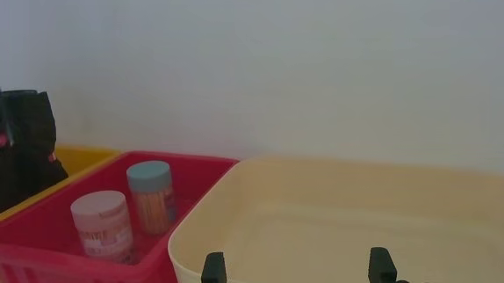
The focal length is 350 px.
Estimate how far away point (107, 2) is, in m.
0.41
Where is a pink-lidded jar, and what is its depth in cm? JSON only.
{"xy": [100, 213], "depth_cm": 30.5}
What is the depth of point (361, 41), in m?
0.35
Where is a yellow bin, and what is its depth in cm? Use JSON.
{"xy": [79, 160], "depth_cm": 50.6}
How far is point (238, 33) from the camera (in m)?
0.39
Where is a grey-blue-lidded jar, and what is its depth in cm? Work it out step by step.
Pixel: (149, 177)
Edge pixels: (146, 162), (160, 233)
Apparent span = √((160 − 146)² + (233 − 162)²) = 72 px
Physical span ≈ 8.3 cm
Distance = focal length × physical span / apparent span = 350 × 8.3 / 72 = 40.3 cm
